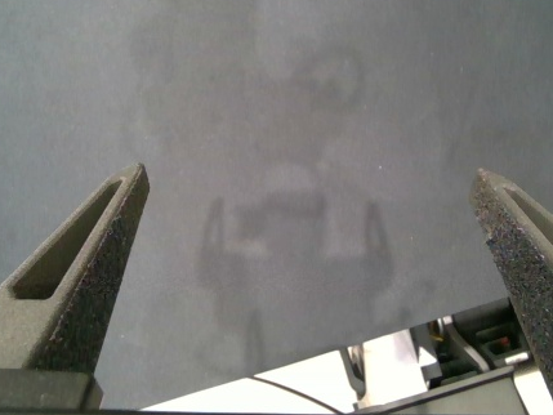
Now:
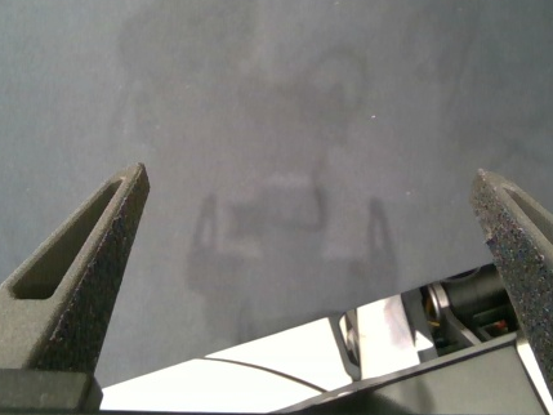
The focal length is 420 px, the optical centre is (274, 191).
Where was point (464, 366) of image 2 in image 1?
[464, 396]
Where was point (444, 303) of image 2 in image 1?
[447, 320]
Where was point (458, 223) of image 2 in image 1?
[459, 266]
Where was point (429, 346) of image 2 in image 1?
[433, 361]
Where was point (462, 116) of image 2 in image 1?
[463, 167]
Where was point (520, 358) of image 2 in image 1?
[516, 391]
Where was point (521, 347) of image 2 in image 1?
[518, 379]
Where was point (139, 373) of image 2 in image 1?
[161, 400]
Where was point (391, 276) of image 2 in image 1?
[395, 314]
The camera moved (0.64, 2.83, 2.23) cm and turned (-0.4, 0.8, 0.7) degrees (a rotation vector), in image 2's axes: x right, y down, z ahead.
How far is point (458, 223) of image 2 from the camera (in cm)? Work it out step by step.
Match in image 1: (459, 266)
Lens distortion: small
Corrected for the turn = (459, 266) rotated by (0.4, -0.8, -0.7) degrees = (453, 260)
Parallax in y = 260 - 223 = 37 px
Pixels from centre = 260 - 191 = 69 px
Depth = (focal length · move down - pixels from centre · move ahead) / parallax = (420 · 2.83 - 69 · 2.23) / 37 = (1188.6 - 153.87) / 37 = 1034.73 / 37 = 28.0 cm
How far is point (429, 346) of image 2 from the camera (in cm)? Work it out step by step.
Match in image 1: (433, 361)
Lens distortion: small
Corrected for the turn = (433, 361) rotated by (0.4, -0.8, -0.7) degrees = (428, 355)
Parallax in y = 355 - 346 = 9 px, too small to triangulate
Depth by eye ≈ 80.9 cm
